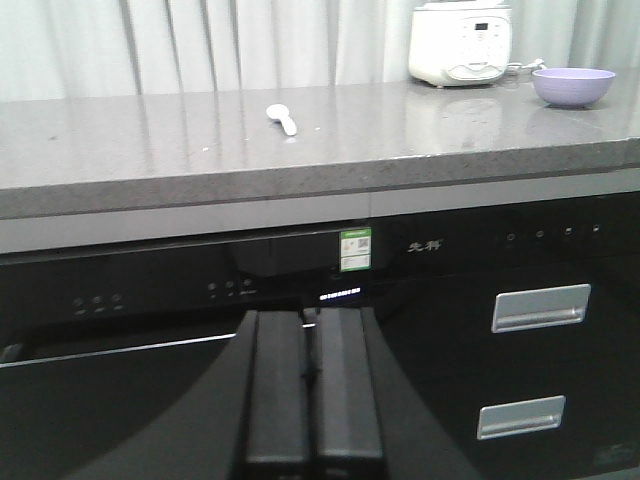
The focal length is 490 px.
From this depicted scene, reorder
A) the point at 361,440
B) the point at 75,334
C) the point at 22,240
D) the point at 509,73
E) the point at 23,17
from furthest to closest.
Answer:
1. the point at 509,73
2. the point at 23,17
3. the point at 75,334
4. the point at 22,240
5. the point at 361,440

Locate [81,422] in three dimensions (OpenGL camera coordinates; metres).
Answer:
(-0.334, -0.301, -0.733)

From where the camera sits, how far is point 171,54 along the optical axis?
118.1 centimetres

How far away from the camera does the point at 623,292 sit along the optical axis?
2.736ft

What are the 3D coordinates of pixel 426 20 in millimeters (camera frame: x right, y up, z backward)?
(265, 444, -1107)

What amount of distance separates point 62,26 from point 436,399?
112.1cm

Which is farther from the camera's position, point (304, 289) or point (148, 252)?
point (304, 289)

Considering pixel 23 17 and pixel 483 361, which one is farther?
pixel 23 17

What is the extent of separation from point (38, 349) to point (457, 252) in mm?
615

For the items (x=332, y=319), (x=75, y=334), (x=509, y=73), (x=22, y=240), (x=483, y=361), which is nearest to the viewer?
(x=332, y=319)

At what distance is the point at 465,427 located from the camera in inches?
35.43

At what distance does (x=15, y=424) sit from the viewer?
71.7 centimetres

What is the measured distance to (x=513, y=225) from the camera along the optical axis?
2.473ft

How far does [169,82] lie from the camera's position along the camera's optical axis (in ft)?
3.950

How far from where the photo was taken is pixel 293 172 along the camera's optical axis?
65.6 cm

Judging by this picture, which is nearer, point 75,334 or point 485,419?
point 75,334

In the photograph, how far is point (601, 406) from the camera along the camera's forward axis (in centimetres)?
93.7

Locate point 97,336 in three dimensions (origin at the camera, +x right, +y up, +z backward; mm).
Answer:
(-295, -165, -696)

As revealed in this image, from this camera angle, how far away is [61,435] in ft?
2.417

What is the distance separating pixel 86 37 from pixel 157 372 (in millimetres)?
829

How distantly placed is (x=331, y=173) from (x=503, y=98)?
1.756 ft

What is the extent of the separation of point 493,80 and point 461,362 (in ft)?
2.127

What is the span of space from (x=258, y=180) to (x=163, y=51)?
685 millimetres
